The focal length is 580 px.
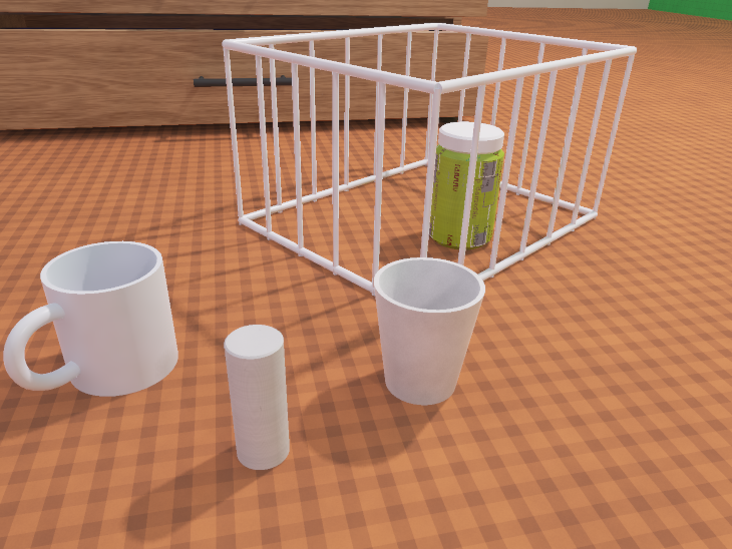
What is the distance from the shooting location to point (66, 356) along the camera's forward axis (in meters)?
0.36

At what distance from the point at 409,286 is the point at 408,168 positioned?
407mm

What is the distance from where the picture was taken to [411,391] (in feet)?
1.18

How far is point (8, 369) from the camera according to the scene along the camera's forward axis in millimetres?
320

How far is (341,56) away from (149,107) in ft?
0.96

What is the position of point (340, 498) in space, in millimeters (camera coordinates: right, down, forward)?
(-13, 117, 300)

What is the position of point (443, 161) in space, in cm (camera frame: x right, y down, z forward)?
(7.1, -10.2, 52.7)

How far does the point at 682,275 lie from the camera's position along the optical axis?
0.53m

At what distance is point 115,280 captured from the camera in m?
0.40

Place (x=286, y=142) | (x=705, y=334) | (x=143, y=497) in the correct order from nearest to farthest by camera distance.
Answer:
1. (x=143, y=497)
2. (x=705, y=334)
3. (x=286, y=142)

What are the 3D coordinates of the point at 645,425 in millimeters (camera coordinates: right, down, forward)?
(172, 93, 354)

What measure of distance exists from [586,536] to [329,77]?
759mm

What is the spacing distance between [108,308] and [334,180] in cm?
20.5

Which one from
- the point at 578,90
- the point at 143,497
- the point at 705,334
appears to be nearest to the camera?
the point at 143,497

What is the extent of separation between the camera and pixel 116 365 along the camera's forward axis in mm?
356

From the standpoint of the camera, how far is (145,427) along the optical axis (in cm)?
34.2

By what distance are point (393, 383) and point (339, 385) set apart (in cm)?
3.8

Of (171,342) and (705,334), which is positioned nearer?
(171,342)

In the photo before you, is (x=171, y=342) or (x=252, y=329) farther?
(x=171, y=342)

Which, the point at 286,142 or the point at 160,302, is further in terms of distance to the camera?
the point at 286,142

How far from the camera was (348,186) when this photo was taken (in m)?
0.69

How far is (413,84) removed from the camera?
1.244 ft

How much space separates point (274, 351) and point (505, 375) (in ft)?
0.59
